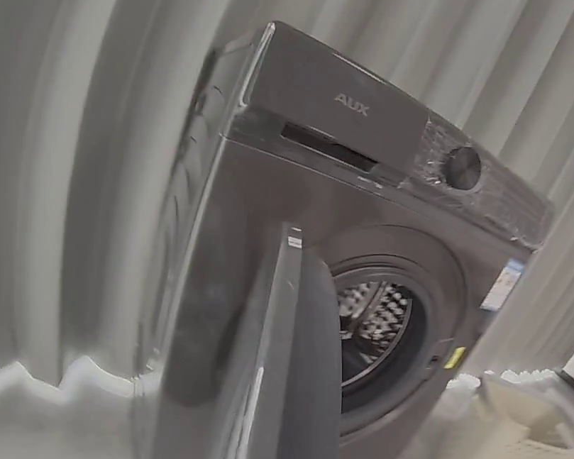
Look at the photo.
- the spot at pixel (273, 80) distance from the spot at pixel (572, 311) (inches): 87.7
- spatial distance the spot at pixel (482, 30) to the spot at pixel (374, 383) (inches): 36.7
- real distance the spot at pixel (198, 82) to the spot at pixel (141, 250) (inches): 13.9
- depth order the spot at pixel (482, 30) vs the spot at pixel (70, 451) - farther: spot at pixel (482, 30)
